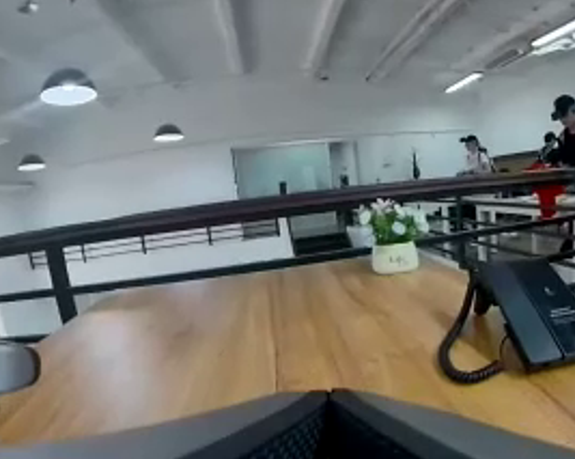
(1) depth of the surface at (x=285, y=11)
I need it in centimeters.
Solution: 410.5cm
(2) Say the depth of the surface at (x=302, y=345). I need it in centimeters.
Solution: 52.5cm
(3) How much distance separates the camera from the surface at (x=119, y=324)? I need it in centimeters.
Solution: 72.0cm
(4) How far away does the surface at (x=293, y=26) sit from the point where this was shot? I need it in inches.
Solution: 179.0in
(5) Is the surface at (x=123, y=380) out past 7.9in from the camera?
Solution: yes
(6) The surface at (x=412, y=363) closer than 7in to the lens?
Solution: no
